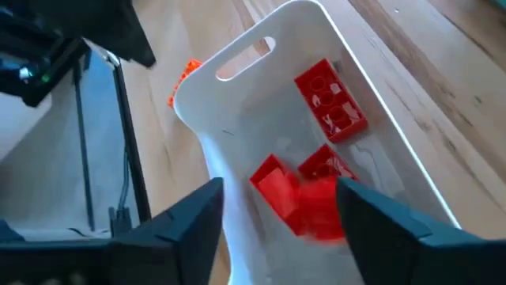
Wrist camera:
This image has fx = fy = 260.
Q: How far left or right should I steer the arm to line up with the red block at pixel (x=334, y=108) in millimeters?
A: About 51mm right, I think.
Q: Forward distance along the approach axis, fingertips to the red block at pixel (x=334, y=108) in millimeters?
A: That'd be 108mm.
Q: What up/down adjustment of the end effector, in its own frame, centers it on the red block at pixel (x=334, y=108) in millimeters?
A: Target offset 10mm up.
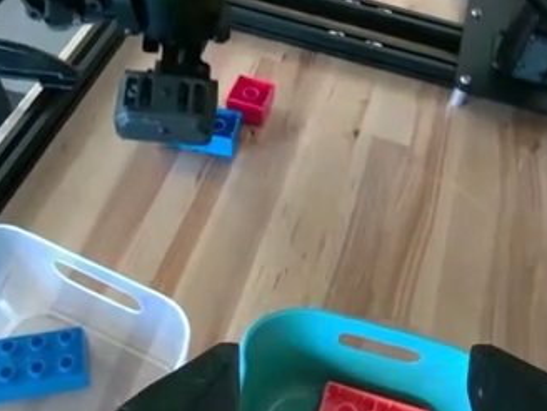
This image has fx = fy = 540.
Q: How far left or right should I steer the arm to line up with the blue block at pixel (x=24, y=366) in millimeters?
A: About 177mm left, I think.
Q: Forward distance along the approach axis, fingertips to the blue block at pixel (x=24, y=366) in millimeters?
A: That'd be 174mm.
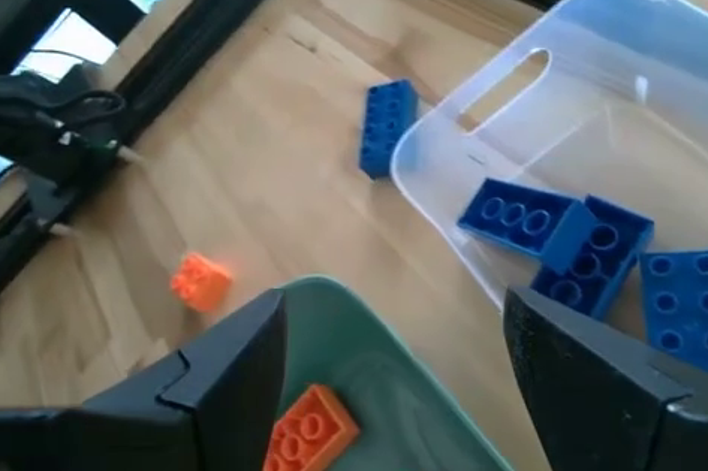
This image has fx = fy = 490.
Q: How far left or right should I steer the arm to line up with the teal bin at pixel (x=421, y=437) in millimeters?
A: About 25mm right, I think.
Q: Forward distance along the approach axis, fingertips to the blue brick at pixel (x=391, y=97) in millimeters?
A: That'd be 251mm.
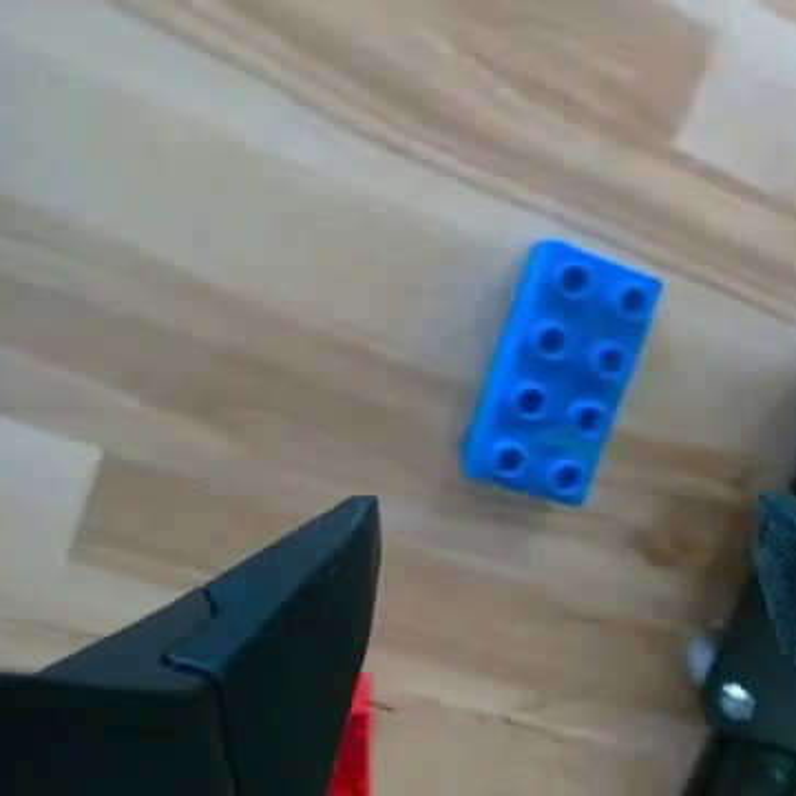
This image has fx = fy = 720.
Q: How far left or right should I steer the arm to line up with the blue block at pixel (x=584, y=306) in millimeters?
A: About 10mm right, I think.
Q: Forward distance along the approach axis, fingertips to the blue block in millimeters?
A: That'd be 87mm.
